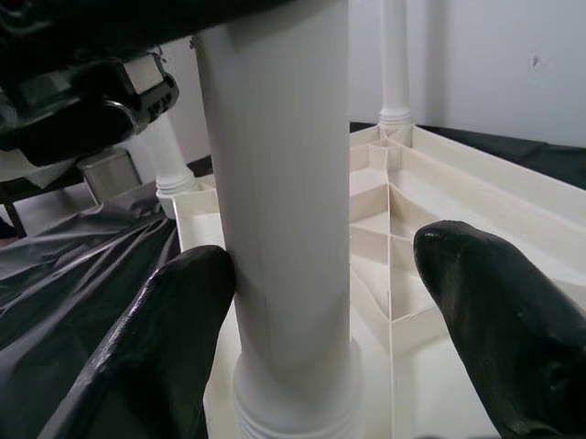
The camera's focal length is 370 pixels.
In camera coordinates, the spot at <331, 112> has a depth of 77 millimetres.
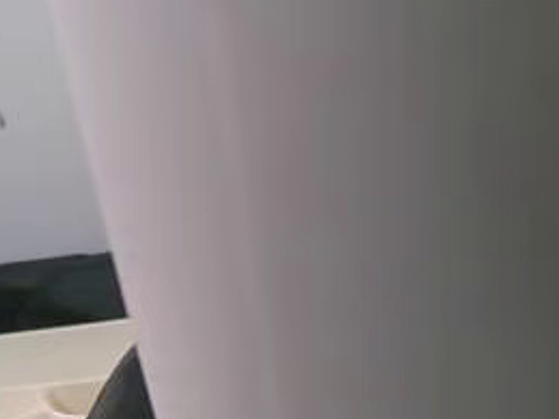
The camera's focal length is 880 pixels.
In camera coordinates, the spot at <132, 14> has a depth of 48 millimetres.
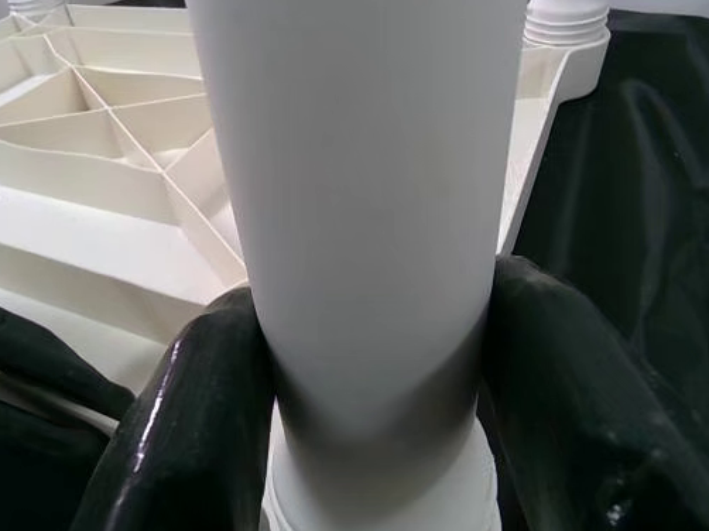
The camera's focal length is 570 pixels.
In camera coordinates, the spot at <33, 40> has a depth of 469 millimetres.
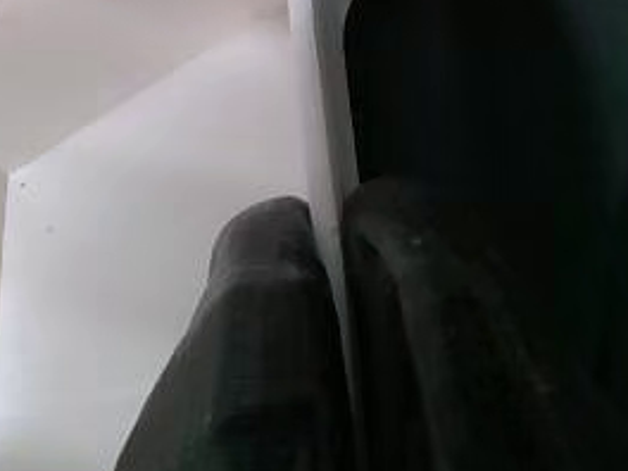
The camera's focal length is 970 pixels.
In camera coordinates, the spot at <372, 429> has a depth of 70 millimetres.
